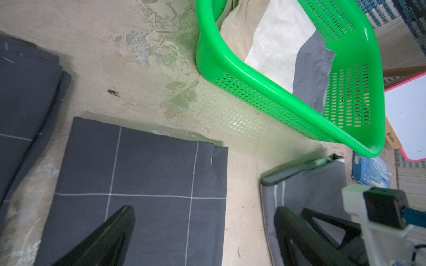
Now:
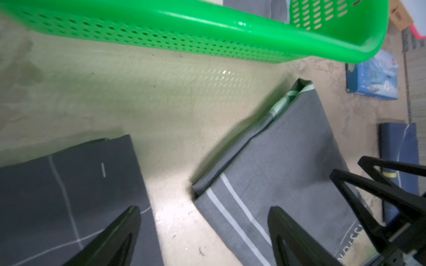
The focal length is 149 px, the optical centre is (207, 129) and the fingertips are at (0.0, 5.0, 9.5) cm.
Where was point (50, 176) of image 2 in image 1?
[192, 153]
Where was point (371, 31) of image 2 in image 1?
[374, 142]
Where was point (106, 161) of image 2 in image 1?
[214, 157]
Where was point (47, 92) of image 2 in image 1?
[196, 108]
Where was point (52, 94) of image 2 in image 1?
[197, 109]
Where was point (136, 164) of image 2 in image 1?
[226, 166]
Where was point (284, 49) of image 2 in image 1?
[321, 131]
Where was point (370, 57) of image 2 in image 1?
[372, 156]
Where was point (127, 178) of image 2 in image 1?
[220, 172]
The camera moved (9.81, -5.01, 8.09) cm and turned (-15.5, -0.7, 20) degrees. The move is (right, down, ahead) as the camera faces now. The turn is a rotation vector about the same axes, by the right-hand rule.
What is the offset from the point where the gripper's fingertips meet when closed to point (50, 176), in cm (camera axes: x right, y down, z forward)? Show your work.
Same point in image 1: (192, 153)
Lens distortion: small
Corrected for the turn = (192, 153) rotated by (15.5, 0.7, -20) degrees = (196, 117)
Shift in x = 196 - 50 = 146 px
Pixels from centre = 196 - 207 = -11 px
Depth = (focal length * move right - pixels from centre * move ahead) / shift = (149 * 9.81 - (-11) * 8.09) / 146 = (1461.69 - (-88.99)) / 146 = 1550.68 / 146 = 10.6 cm
Right of the camera ~ -11.2 cm
Down from the camera ~ 3.1 cm
From the fingertips = (right, down, depth) - fingertips = (-11.2, 3.1, 10.6) - (0.0, 5.0, 9.5) = (-11.2, -1.9, 1.1) cm
Between the fingers? no
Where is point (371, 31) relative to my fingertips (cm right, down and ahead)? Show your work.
Same point in image 1: (374, 142)
Lens distortion: small
Corrected for the turn = (374, 142) rotated by (15.5, 0.7, -20) degrees = (377, 38)
Shift in y = 38 - 31 = 7 px, too small to triangulate
Estimated depth ~ 15.7 cm
Right of the camera ~ 17.4 cm
Down from the camera ~ -9.7 cm
From the fingertips = (right, down, depth) - fingertips = (17.4, -9.7, 15.7) - (0.0, 5.0, 9.5) = (17.4, -14.7, 6.2) cm
Between the fingers? no
